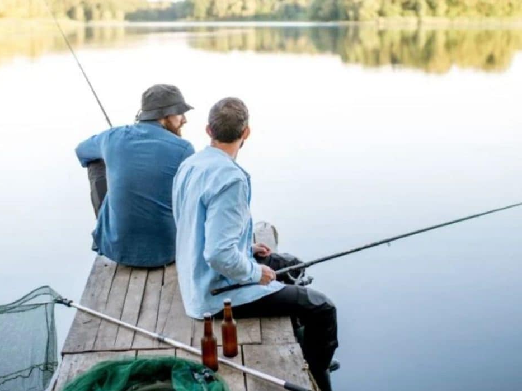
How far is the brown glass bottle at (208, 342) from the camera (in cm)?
295.9
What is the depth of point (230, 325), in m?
3.043
